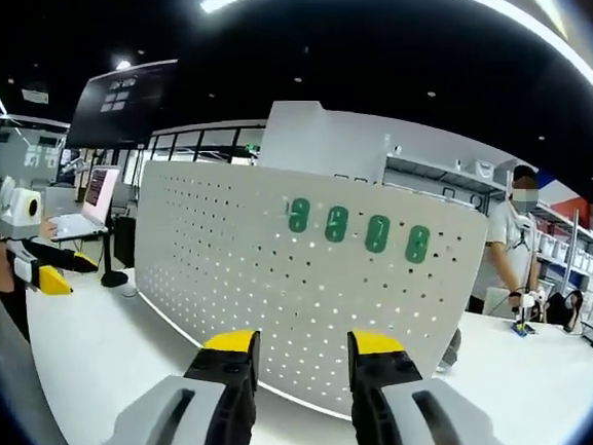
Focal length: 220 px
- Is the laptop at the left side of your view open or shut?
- Open
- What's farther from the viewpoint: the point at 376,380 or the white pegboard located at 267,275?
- The white pegboard located at 267,275.
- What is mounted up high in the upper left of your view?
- It is a large, dark flat-screen display.
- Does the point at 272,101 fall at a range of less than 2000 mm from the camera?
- No.
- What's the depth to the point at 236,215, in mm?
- 326 mm.
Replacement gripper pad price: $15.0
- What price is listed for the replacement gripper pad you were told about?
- $15.0
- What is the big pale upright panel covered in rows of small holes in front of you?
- A pegboard
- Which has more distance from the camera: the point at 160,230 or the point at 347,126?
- The point at 347,126.
